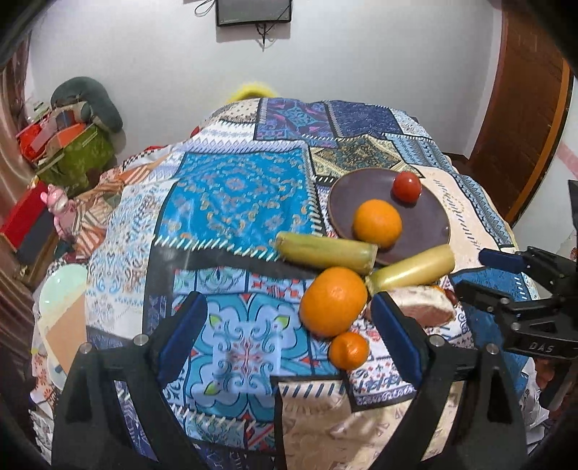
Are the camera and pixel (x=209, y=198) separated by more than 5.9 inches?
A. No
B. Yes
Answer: B. Yes
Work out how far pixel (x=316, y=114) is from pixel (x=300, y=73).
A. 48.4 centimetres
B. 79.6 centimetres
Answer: B. 79.6 centimetres
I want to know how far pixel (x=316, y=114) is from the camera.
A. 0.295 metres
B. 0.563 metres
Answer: B. 0.563 metres
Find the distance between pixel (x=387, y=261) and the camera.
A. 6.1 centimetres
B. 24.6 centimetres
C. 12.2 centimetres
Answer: B. 24.6 centimetres
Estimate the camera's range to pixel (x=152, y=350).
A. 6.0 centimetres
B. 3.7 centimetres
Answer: A. 6.0 centimetres
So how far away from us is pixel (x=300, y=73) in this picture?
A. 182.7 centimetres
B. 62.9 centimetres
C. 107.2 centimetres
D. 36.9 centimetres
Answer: C. 107.2 centimetres
